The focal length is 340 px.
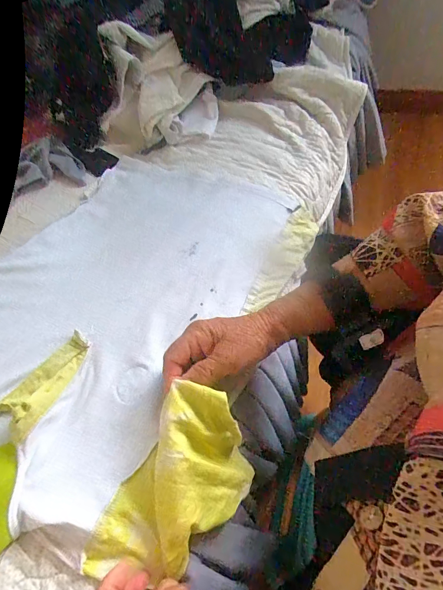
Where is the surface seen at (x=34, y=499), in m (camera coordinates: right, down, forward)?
(-0.164, 0.179, 0.297)

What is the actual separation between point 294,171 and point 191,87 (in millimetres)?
278

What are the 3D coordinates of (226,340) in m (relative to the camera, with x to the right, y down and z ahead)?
(0.005, 0.042, 0.314)

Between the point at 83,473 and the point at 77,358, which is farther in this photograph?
the point at 77,358

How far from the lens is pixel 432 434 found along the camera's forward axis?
0.171 m

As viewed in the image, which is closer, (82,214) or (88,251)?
(88,251)

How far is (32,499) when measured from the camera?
11.73 inches

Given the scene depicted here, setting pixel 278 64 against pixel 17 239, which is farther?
pixel 278 64

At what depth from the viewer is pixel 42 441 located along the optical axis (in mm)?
334

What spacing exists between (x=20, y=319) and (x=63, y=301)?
54 mm

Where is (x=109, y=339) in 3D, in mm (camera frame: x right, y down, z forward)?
(-133, 53, 402)

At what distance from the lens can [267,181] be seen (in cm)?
55.2

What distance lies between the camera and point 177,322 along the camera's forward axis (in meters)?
0.409

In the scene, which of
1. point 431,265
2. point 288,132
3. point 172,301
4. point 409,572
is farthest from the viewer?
point 288,132

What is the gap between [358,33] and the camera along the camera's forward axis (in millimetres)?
883

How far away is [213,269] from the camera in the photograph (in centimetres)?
45.1

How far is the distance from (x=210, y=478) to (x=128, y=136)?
60.1 centimetres

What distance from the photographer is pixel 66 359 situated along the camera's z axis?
39.2cm

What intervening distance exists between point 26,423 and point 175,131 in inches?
20.98

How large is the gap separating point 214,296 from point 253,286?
0.170ft

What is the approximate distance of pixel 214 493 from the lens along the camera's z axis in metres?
0.298

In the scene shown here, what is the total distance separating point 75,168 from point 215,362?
48.0cm

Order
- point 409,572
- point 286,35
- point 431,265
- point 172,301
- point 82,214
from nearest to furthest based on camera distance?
1. point 409,572
2. point 431,265
3. point 172,301
4. point 82,214
5. point 286,35
